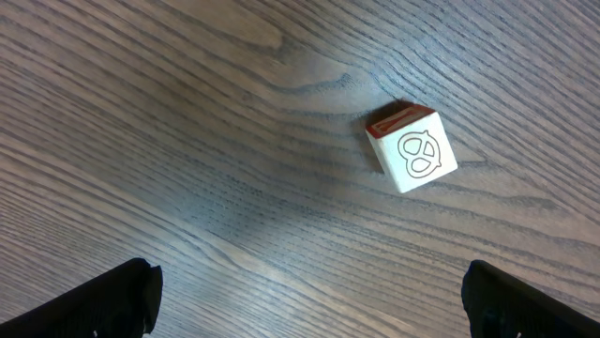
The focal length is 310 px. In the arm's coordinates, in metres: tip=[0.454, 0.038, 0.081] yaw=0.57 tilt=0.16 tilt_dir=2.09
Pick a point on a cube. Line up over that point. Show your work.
Cube: pixel (407, 137)
Going straight down, the gripper lands at: (298, 184)
Error right in the picture ≈ 0.049 m
Error up in the picture ≈ 0.035 m
Picture right, in the arm's axes = (cos(yaw), sin(yaw)) = (cos(0.57), sin(0.57)) = (0.842, 0.540)
Picture up, in the arm's axes = (-sin(yaw), cos(yaw)) = (-0.540, 0.842)
Move = error right × picture right + error up × picture up = 0.049 × (0.842, 0.540) + 0.035 × (-0.540, 0.842) = (0.022, 0.056) m
Target = tip + move = (0.454, 0.038) + (0.022, 0.056) = (0.476, 0.094) m
Distance to move = √(0.022² + 0.056²) = 0.060 m
Lined up before the move (within 0.02 m)? 0.060 ≥ 0.02, so no
